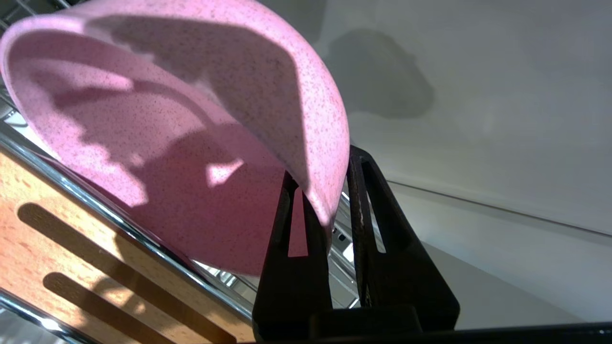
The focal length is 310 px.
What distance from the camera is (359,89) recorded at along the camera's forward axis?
35.4cm

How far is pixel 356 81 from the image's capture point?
1.144 ft

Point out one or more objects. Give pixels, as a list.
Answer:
- pink bowl (181, 144)
